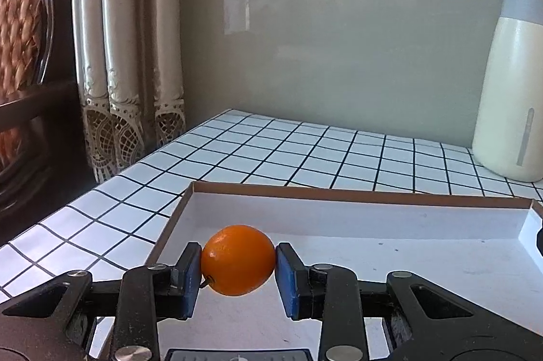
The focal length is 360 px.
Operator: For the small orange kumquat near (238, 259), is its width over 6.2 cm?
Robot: No
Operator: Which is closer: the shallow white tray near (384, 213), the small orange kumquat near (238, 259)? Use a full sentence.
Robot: Of the shallow white tray near (384, 213) and the small orange kumquat near (238, 259), the one in front from the camera's view is the small orange kumquat.
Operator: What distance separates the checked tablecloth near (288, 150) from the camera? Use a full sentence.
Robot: The depth of the checked tablecloth near (288, 150) is 49.0 cm.
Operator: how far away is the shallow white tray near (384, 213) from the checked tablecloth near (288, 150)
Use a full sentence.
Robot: The actual distance between the checked tablecloth near (288, 150) and the shallow white tray near (384, 213) is close to 22.0 cm.
